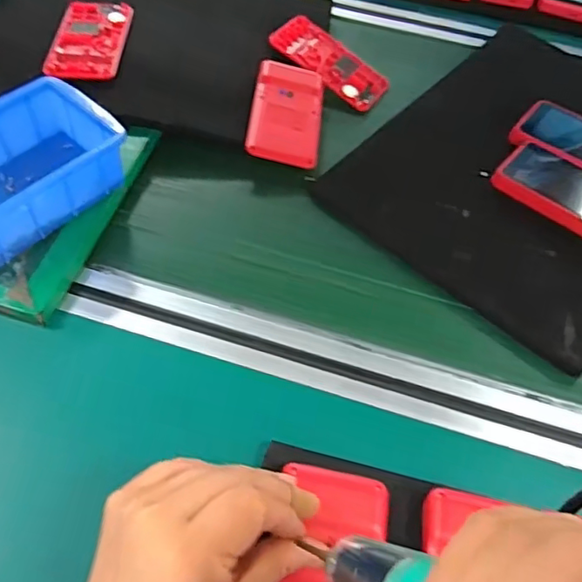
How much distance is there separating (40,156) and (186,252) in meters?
0.143

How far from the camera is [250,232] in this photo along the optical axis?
0.486 meters

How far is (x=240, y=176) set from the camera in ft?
1.647

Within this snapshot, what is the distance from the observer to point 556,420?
15.67 inches

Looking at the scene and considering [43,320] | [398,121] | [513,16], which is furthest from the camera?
[513,16]

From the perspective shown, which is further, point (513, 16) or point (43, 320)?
point (513, 16)

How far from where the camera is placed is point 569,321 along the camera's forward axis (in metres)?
0.439

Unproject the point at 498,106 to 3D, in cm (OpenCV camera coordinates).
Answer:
(20.5, -18.5, 57.0)

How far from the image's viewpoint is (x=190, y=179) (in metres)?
0.494

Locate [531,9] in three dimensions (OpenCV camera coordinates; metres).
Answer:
(0.288, -0.341, 0.683)

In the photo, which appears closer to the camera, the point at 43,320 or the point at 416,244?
the point at 43,320

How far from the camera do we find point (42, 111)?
0.446 m

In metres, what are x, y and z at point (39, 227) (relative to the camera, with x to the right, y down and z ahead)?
(-0.184, -0.047, 0.407)

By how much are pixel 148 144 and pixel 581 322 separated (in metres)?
0.376

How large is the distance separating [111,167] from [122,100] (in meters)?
0.116

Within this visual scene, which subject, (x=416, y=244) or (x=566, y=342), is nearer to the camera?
(x=566, y=342)

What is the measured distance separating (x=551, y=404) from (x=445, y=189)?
0.198 m

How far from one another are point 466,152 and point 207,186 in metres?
0.242

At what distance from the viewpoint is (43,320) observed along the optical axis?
38.7 cm

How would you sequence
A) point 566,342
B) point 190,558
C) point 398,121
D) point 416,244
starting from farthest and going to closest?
1. point 398,121
2. point 416,244
3. point 566,342
4. point 190,558

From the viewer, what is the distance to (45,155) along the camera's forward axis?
45.4 centimetres

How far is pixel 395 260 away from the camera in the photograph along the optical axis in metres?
0.472

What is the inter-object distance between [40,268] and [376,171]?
294 mm
